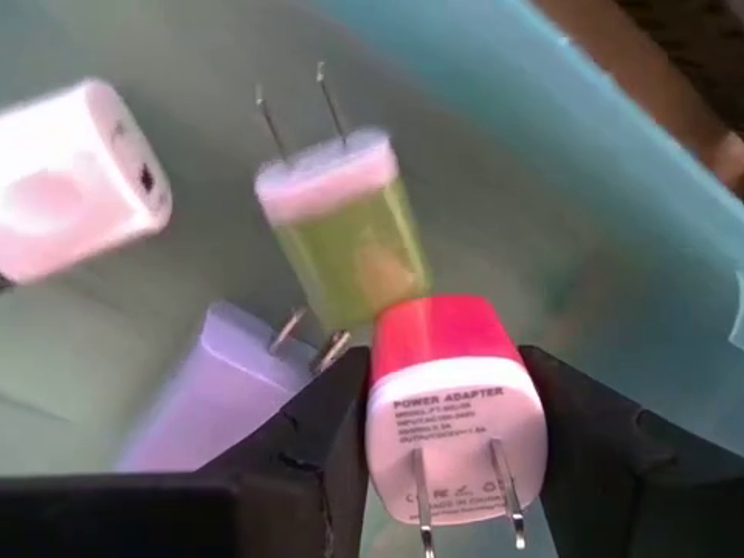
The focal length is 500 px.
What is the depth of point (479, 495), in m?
0.085
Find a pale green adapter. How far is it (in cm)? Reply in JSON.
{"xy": [341, 233], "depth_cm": 9.6}
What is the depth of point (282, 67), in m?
0.112
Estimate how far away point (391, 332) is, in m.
0.096
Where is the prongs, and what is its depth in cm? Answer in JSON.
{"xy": [506, 479], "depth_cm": 8.1}
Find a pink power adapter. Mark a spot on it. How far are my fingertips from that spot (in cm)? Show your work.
Where the fingertips would meet: pixel (454, 363), depth ≈ 10.9 cm
Pink power adapter: pixel (445, 406), depth ≈ 7.9 cm
Forward = object depth − fingertip depth = 7.9 − 10.9 = -3.0 cm
Right of the fingertips ≈ -0.4 cm
Down from the fingertips ≈ 0.2 cm
Total distance = √(forward² + right² + down²) = √((-3.0)² + (-0.4)² + 0.2²) = 3.0 cm
